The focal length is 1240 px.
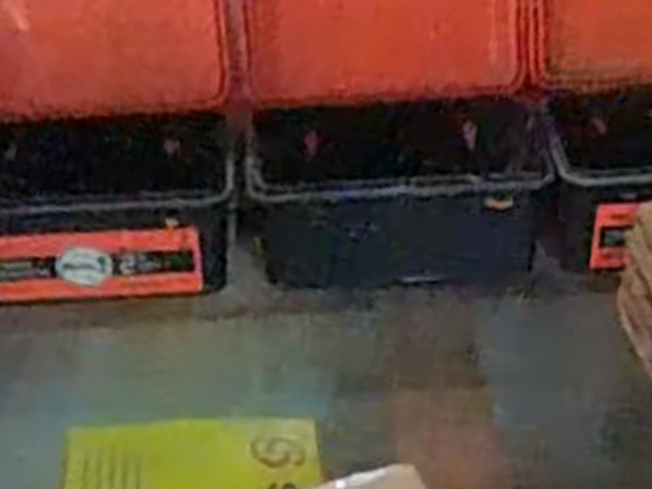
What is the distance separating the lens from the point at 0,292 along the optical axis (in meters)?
0.59

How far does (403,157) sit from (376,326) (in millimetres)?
85

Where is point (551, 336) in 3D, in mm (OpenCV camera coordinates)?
(109, 44, 600)

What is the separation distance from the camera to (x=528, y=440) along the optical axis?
60.4cm

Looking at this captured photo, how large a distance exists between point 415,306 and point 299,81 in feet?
0.42

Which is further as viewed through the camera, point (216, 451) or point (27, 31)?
point (216, 451)

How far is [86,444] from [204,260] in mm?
181

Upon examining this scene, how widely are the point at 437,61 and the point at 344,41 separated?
48mm

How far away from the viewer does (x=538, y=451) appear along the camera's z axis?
0.60 metres

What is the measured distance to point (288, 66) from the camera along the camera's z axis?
0.63 meters

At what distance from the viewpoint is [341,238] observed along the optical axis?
2.000 feet

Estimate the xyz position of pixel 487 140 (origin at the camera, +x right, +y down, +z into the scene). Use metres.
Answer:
(0.080, -0.051, 0.615)

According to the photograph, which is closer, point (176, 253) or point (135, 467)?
point (176, 253)

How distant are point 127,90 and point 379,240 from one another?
150 millimetres

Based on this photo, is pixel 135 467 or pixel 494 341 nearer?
pixel 494 341

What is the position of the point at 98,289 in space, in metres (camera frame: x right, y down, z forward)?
(-0.108, 0.021, 0.592)

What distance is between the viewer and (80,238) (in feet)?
1.92

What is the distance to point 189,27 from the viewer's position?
622 mm

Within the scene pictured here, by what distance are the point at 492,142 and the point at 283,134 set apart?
0.341 ft

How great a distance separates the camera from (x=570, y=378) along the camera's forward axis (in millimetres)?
597

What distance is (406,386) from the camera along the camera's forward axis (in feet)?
2.02
